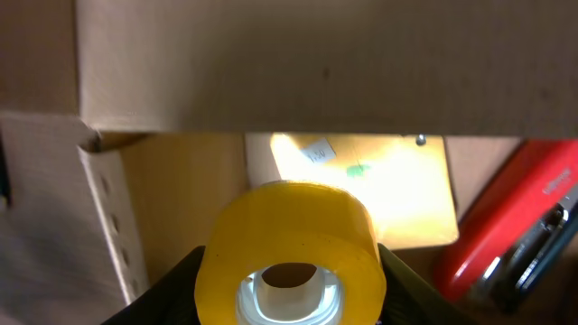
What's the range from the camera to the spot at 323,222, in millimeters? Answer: 64 millimeters.
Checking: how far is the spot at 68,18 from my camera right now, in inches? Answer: 2.1 inches.
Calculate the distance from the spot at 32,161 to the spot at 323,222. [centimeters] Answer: 22.0 centimeters.
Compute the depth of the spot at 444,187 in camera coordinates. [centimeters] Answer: 13.8 centimeters.
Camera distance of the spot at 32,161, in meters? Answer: 0.193 meters.
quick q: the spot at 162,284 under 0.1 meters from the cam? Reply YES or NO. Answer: YES.
